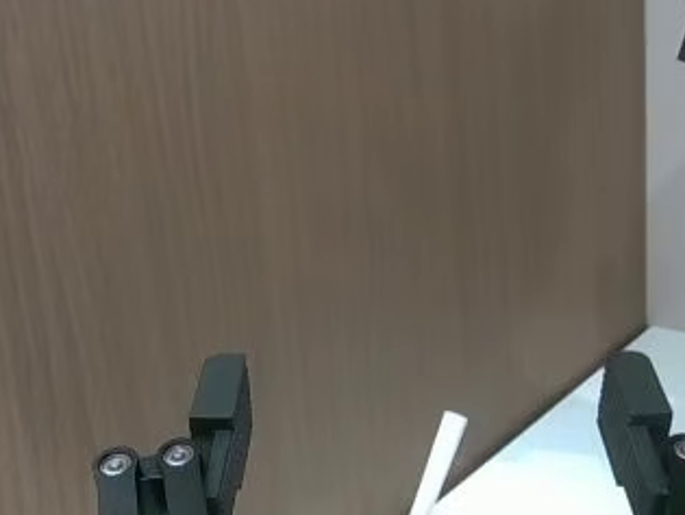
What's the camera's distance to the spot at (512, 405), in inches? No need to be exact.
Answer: 25in
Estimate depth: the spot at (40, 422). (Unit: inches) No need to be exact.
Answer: 14in
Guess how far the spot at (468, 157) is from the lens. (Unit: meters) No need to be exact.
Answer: 0.55m
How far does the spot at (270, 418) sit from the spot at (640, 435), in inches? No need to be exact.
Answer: 12in
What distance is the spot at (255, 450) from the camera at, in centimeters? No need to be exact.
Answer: 46cm
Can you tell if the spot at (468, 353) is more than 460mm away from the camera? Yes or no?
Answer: yes
